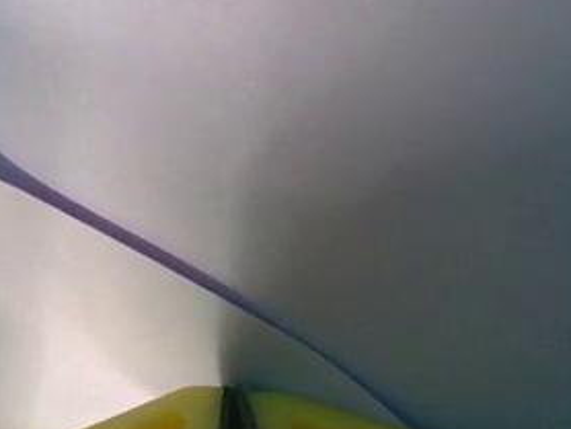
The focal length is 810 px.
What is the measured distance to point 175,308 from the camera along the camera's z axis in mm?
94

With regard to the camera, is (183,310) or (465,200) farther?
(183,310)

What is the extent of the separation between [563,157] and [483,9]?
13 mm

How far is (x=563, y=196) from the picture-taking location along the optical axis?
0.065m

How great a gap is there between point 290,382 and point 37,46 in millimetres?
48

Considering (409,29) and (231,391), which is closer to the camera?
(409,29)

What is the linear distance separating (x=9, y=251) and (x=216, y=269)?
3.5cm

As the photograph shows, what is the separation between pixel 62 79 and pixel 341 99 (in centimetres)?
3.6

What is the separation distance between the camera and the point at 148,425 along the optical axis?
81mm

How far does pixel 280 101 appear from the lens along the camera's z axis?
7.6 centimetres

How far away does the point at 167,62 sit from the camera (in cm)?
8.1

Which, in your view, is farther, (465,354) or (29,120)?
(29,120)

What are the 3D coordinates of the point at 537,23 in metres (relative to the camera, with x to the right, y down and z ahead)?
(0.019, -0.014, 0.061)

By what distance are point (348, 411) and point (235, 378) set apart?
0.015m

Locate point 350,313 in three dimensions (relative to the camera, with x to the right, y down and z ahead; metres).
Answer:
(0.006, 0.010, 0.082)

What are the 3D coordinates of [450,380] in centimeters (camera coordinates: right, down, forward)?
(1.5, 1.5, 7.8)

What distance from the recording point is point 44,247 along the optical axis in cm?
10.3

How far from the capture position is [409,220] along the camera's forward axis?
0.074 metres

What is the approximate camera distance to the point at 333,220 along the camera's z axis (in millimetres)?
78

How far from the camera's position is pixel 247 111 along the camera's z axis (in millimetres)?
78
